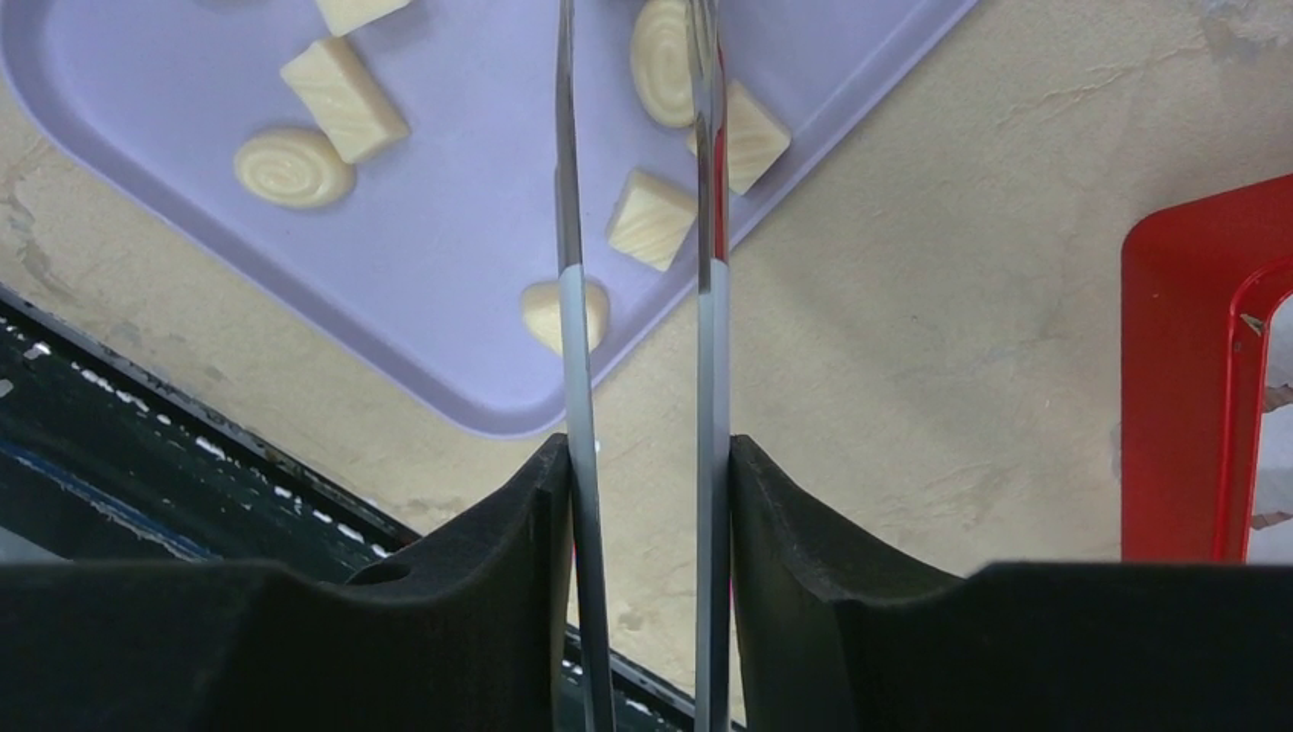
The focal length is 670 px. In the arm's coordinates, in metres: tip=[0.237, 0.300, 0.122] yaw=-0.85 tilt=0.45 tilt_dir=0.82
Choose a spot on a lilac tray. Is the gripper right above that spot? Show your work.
Lilac tray: at (145, 83)
Going straight down, the gripper lands at: (667, 298)
Error right in the picture: about -0.175 m
Error up in the picture: about 0.072 m
Picture right, in the arm's axes = (cos(yaw), sin(yaw)) = (cos(-0.85), sin(-0.85)) = (0.660, -0.751)
Picture up, in the arm's axes = (-sin(yaw), cos(yaw)) = (0.751, 0.660)
Move = error right * picture right + error up * picture up = -0.175 * (0.660, -0.751) + 0.072 * (0.751, 0.660) = (-0.061, 0.179) m
Target = tip + move = (0.237, 0.300) + (-0.061, 0.179) = (0.176, 0.479) m
Distance to move = sqrt((-0.061)^2 + 0.179^2) = 0.189 m
Lined up (within 0.02 m)? 0.189 >= 0.02, so no
